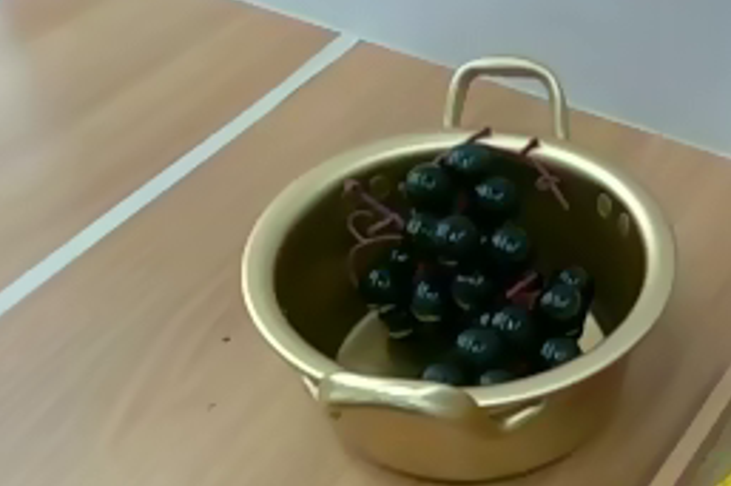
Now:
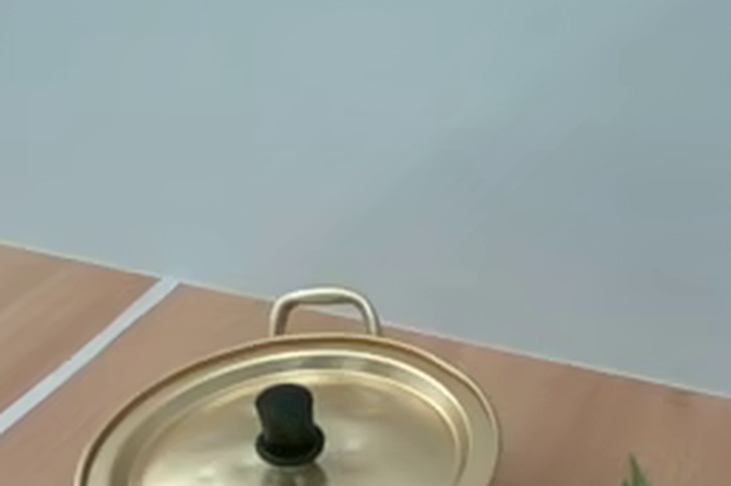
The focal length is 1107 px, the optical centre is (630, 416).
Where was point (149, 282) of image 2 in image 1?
[329, 36]
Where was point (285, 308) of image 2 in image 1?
[467, 77]
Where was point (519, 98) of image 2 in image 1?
out of view
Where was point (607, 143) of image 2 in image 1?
out of view
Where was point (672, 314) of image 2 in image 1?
out of view
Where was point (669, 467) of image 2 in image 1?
out of view
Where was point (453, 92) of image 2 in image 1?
out of view
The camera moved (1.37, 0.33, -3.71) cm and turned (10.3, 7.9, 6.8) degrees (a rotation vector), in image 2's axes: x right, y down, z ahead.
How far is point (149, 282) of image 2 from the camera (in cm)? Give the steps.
Match in image 1: (329, 36)
Lens distortion: small
With the camera's turn undone = (329, 36) rotated by (-10.3, -7.9, -6.8) degrees = (142, 281)
Parallax in x = 142 - 149 = -7 px, too small to triangulate
Depth by eye ≈ 69.7 cm
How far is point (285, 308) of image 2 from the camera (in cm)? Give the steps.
Match in image 1: (467, 77)
Lens distortion: small
With the camera's turn undone = (467, 77) rotated by (-10.3, -7.9, -6.8) degrees = (288, 308)
Parallax in x = 288 - 285 = 3 px, too small to triangulate
Depth by eye ≈ 52.7 cm
